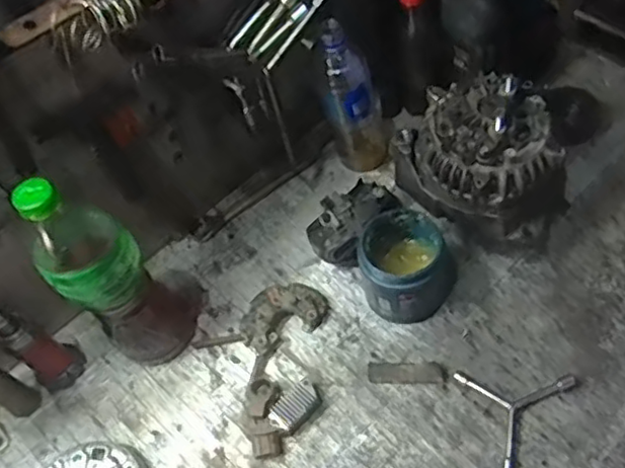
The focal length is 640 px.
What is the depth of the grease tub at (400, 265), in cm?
71.0
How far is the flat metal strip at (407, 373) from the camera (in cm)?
69.5
